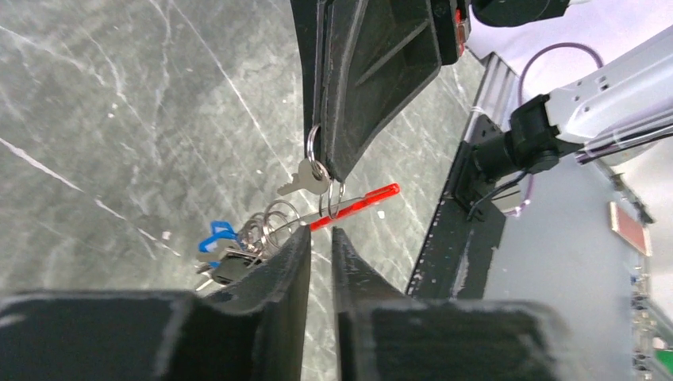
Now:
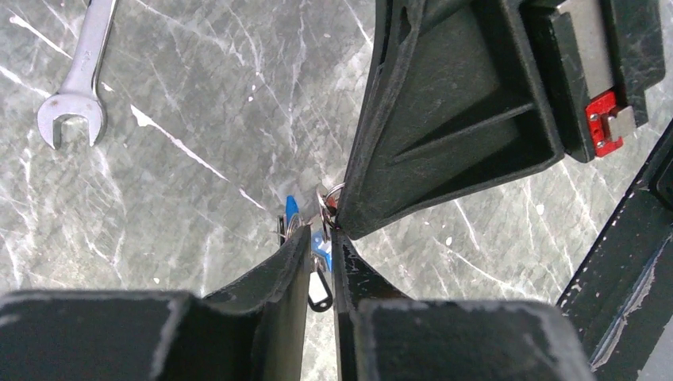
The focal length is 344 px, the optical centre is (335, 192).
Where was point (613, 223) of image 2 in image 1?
[435, 224]
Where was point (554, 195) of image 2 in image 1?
[390, 203]
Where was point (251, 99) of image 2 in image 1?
[111, 116]
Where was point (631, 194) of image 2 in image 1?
[442, 202]
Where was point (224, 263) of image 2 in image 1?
[73, 278]
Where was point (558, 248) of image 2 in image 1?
[399, 245]
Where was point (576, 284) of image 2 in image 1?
[417, 274]
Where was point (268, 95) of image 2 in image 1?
[130, 114]
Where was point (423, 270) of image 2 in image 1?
hidden
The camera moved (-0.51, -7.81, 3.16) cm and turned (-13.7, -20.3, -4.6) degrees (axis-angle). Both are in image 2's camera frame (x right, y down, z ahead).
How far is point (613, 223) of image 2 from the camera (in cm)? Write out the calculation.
Match in image 1: (435, 224)
Lens distortion: small
With the camera's turn undone = (435, 224) rotated by (13.7, 20.3, 4.6) degrees = (591, 154)
Parallax in y = 154 - 223 = -69 px
Pixels from centre = 154 - 192 = -38 px
Depth = (focal length × move down - pixels from centre × move ahead) / parallax = (344 × (-7.81) - (-38) × 3.16) / (-69) = (-2686.64 - (-120.08)) / (-69) = -2566.56 / (-69) = 37.2 cm
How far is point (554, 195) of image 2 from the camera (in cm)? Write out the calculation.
Match in image 1: (390, 203)
Lens distortion: small
With the camera's turn undone = (390, 203) rotated by (13.7, 20.3, 4.6) degrees = (534, 125)
Parallax in y = 125 - 195 = -70 px
Pixels from centre = 125 - 192 = -67 px
Depth = (focal length × move down - pixels from centre × move ahead) / parallax = (344 × (-7.81) - (-67) × 3.16) / (-70) = (-2686.64 - (-211.72)) / (-70) = -2474.92 / (-70) = 35.4 cm
